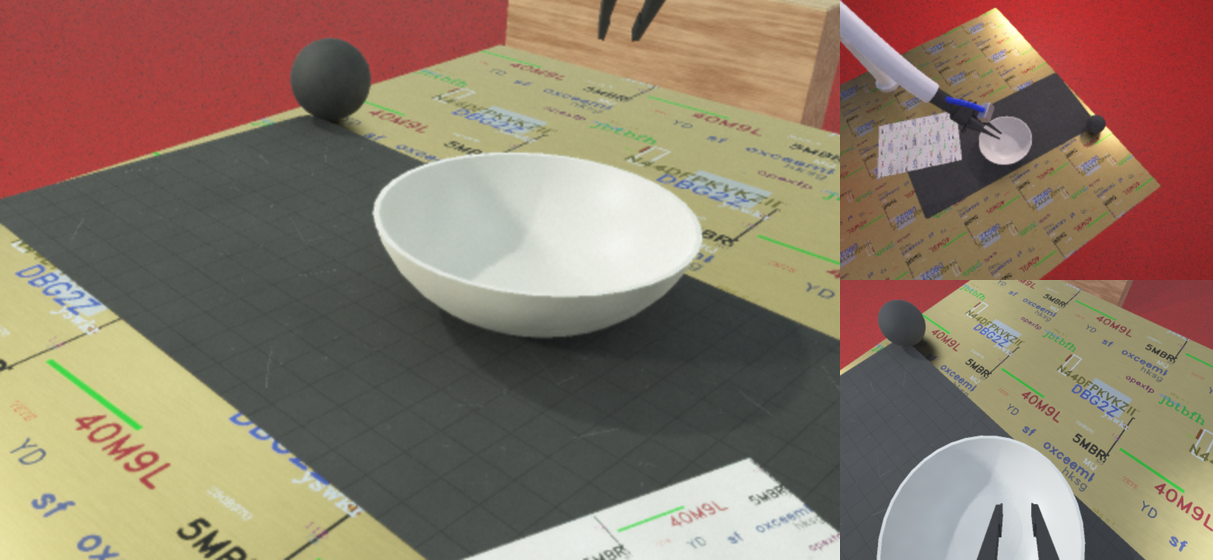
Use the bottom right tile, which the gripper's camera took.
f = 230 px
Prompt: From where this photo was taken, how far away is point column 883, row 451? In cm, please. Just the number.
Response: 28.5

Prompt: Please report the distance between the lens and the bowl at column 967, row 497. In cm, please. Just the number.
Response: 25.8

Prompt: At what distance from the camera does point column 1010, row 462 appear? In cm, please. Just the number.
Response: 25.6

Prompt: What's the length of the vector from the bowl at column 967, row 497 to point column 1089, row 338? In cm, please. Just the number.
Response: 30.7

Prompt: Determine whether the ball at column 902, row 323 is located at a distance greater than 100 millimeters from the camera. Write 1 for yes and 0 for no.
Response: 1

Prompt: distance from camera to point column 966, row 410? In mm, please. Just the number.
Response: 314

